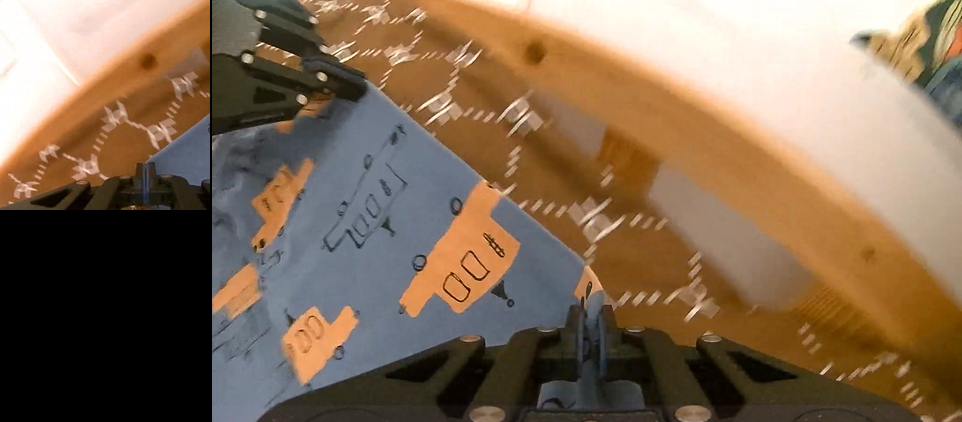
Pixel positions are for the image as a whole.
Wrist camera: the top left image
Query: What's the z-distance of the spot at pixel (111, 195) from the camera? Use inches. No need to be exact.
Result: 3 in
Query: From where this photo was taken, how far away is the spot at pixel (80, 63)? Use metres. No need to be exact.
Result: 0.33 m
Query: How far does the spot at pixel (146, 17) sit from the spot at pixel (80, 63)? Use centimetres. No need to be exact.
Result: 13 cm
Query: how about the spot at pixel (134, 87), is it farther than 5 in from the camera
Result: yes
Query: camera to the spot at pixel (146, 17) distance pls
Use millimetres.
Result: 304 mm
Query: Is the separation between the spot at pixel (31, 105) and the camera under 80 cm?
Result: yes
